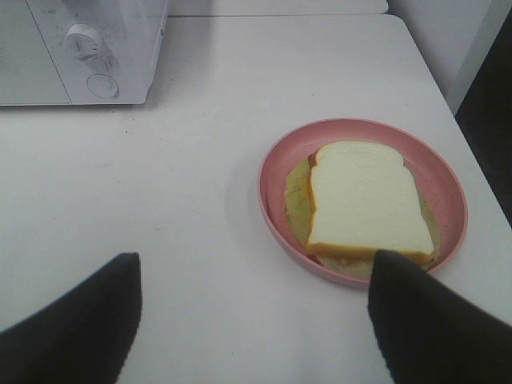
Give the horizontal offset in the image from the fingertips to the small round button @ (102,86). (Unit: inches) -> left: 7.1in
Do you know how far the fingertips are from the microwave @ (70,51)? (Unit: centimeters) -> 41.0cm
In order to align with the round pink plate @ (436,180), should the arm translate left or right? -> right
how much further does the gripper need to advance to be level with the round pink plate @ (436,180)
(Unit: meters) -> 0.302m
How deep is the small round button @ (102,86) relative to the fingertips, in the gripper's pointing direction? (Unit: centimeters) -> 40.1cm
